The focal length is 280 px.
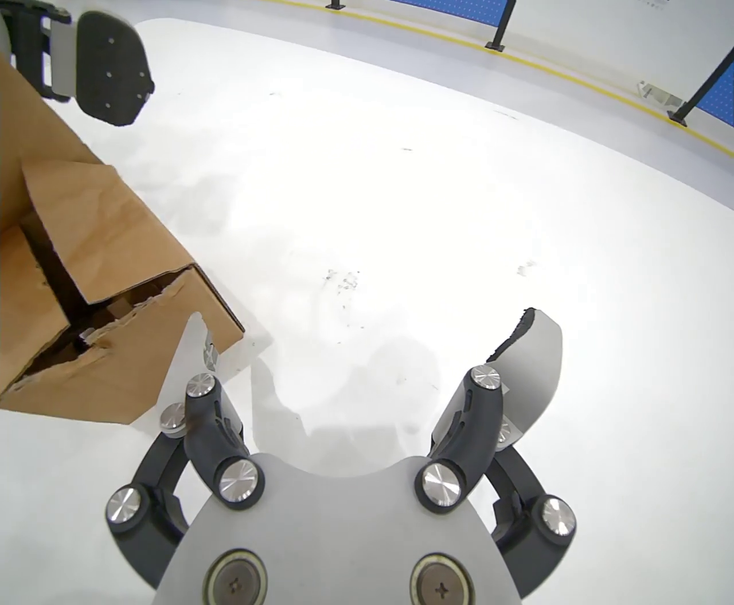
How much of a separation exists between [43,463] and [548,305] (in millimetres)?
333

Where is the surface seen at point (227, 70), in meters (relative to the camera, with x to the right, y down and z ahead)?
(-0.153, -0.306, 0.335)

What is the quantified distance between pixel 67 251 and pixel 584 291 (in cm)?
31.3

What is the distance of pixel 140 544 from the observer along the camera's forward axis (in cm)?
6.5

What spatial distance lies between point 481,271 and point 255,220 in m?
0.184

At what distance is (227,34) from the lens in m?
0.385

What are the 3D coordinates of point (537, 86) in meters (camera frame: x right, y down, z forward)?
(1.222, -1.421, 1.589)

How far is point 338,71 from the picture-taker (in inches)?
13.21

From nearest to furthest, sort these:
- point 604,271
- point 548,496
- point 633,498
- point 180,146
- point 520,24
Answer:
point 548,496 → point 633,498 → point 604,271 → point 180,146 → point 520,24

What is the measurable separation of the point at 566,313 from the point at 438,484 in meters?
0.198

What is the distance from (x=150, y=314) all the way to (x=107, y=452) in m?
0.102

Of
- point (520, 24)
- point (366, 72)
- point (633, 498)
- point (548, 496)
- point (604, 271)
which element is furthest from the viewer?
point (520, 24)

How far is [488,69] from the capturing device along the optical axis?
5.426 ft

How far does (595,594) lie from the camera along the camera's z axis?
0.123 metres

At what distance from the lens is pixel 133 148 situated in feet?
0.874

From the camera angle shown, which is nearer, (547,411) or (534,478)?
(534,478)

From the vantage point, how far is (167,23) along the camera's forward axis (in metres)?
0.414

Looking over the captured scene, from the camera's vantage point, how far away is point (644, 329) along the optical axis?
187 millimetres

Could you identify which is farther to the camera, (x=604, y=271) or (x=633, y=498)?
(x=604, y=271)

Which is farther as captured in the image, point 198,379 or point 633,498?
point 633,498

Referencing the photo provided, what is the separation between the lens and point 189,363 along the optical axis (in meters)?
0.097

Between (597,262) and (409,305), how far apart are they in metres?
0.170

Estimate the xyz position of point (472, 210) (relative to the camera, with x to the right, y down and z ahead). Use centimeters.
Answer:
(10.9, -8.4, 23.4)
